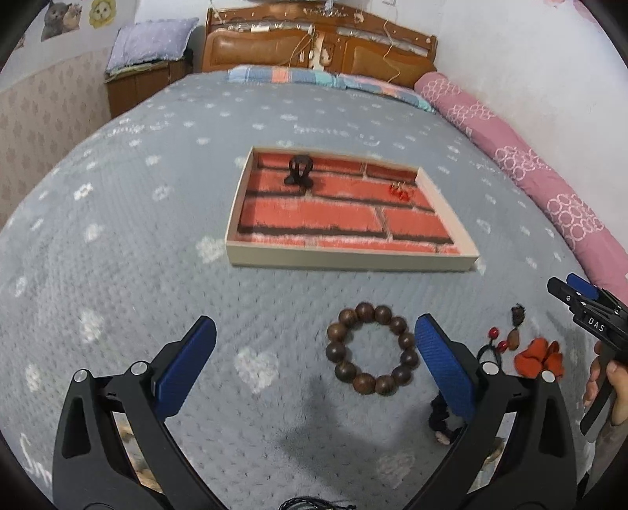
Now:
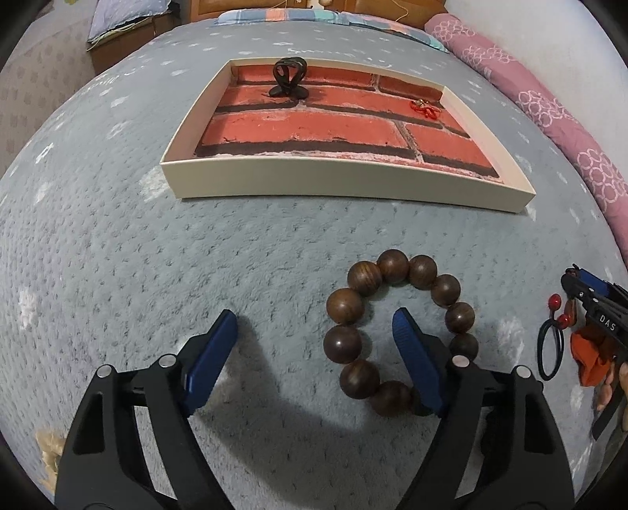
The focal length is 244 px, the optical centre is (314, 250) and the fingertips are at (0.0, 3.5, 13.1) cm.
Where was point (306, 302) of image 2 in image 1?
[315, 330]
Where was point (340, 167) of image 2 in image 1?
[335, 254]
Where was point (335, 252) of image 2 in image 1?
[332, 302]
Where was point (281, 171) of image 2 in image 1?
[300, 255]
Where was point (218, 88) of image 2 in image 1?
[247, 174]
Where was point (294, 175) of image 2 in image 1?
[307, 257]
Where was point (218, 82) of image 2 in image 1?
[247, 170]
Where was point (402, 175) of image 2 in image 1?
[373, 257]
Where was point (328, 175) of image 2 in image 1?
[327, 258]
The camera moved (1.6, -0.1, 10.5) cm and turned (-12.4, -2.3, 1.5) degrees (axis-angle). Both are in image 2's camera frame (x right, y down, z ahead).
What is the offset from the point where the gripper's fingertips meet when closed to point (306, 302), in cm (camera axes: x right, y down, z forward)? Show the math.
In image 1: (315, 330)
Lens distortion: too large to triangulate
Estimated depth ≈ 12.9 cm
Right of the camera = (x - centre x) × depth / focal length = (306 - 314) × 12.9 / 244 = -0.4 cm
Down from the camera = (y - centre y) × depth / focal length = (302 - 250) × 12.9 / 244 = 2.7 cm
From the fingertips = (right, down, depth) - fingertips = (-0.4, 2.7, 12.9) - (0.0, 3.5, 13.1) = (-0.4, -0.8, -0.2) cm
Between the fingers? yes
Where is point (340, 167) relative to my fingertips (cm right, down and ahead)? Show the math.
In image 1: (335, 254)
Lens distortion: too large to triangulate
Estimated depth ≈ 14.3 cm
Right of the camera ≈ 1.6 cm
Down from the camera ≈ -5.1 cm
From the fingertips = (right, down, depth) - fingertips = (1.6, -5.1, 14.3) - (0.0, 3.5, 13.1) = (1.6, -8.6, 1.2) cm
Between the fingers? no
